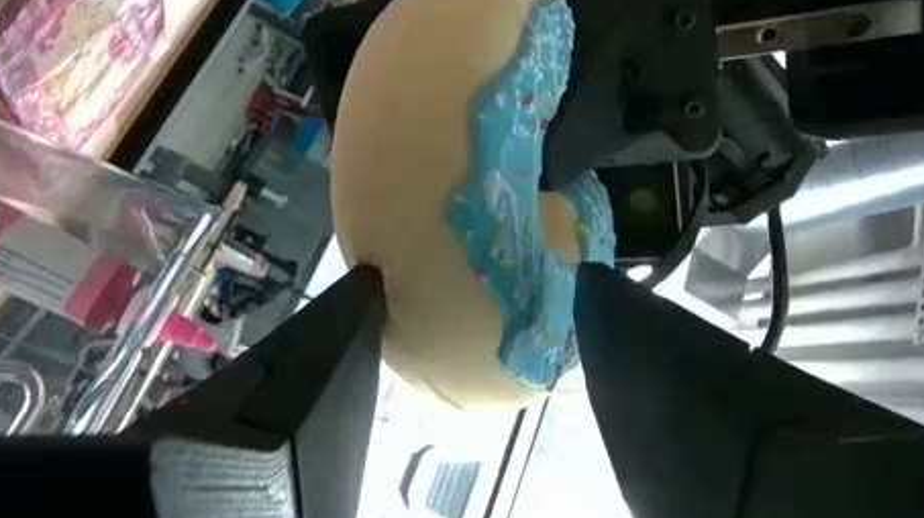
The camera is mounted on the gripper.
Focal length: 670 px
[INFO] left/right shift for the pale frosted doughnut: Left by 0.8 cm
